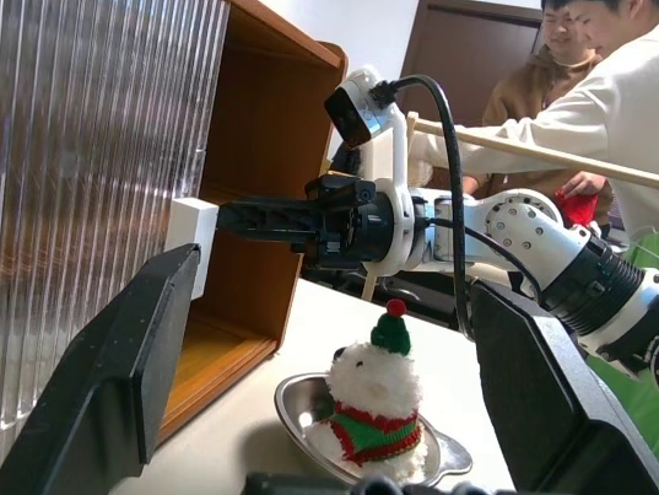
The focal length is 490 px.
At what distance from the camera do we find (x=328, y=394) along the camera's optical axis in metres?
0.419

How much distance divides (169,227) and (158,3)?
114 mm

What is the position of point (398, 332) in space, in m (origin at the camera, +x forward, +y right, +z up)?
(0.354, 0.049, -0.061)

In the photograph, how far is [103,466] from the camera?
2.74 inches

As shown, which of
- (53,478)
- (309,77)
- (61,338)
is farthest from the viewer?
(309,77)

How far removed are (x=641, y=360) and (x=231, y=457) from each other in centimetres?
28.5

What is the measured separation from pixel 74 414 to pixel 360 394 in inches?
11.95

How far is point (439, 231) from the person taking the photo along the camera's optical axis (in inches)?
12.98

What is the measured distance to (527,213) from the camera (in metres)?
0.320

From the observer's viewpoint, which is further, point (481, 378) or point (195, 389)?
point (195, 389)

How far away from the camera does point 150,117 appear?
8.85 inches

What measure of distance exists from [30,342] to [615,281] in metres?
0.324

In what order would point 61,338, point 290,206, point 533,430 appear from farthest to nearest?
point 290,206, point 61,338, point 533,430

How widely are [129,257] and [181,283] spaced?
0.541ft

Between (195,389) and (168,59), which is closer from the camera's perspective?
(168,59)

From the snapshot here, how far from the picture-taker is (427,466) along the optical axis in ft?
1.210

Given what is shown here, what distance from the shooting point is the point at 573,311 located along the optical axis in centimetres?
31.7

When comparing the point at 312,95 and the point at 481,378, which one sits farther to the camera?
the point at 312,95

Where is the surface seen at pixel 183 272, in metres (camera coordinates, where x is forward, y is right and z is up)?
(0.094, -0.029, -0.005)

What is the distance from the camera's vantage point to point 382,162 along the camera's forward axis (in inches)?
12.52

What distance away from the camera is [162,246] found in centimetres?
26.4

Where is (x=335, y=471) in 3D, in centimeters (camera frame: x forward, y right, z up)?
(33.5, 0.4, -15.4)
